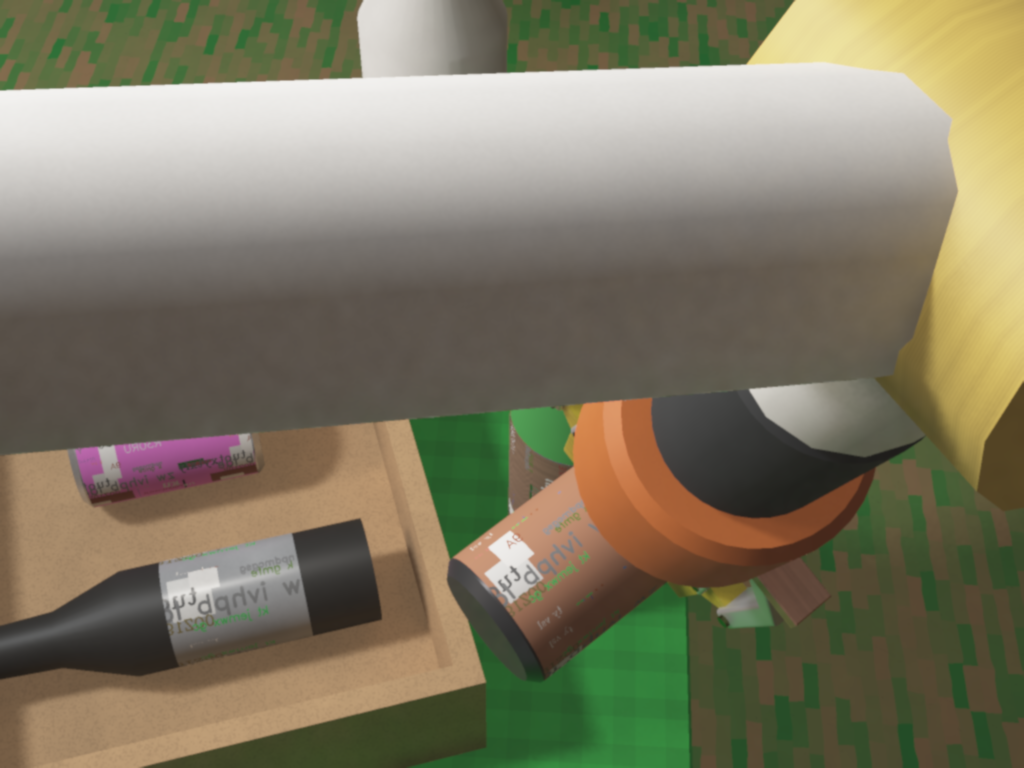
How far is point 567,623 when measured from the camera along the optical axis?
46.8 centimetres

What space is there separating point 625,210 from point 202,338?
0.06 m

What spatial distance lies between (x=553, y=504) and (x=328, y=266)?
0.995ft

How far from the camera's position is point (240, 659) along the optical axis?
800 mm

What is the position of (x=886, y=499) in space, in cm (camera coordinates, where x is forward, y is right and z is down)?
(178.9, 48.2, 14.9)

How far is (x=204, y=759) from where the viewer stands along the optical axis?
0.69m

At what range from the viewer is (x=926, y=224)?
0.20 m

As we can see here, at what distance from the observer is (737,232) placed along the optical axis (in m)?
0.20

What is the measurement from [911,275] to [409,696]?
21.34 inches

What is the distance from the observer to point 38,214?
0.18 metres

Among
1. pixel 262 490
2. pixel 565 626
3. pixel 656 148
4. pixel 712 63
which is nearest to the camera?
pixel 656 148

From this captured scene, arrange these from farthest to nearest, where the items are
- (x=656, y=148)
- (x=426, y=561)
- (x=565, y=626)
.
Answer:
(x=426, y=561), (x=565, y=626), (x=656, y=148)

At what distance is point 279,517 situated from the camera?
2.833 ft

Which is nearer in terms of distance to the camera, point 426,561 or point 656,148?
point 656,148

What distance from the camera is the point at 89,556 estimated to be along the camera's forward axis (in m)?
0.84

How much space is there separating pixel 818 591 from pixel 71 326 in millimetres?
286

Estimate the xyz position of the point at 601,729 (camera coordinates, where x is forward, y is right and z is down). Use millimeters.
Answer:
(777, 50, 193)

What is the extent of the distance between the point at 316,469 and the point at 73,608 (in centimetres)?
18.4

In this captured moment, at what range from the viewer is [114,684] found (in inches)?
31.05

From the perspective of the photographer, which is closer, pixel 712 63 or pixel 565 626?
pixel 565 626

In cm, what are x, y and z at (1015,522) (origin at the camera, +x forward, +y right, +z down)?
(176.8, 64.0, 17.6)

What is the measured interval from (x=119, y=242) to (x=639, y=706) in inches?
25.64
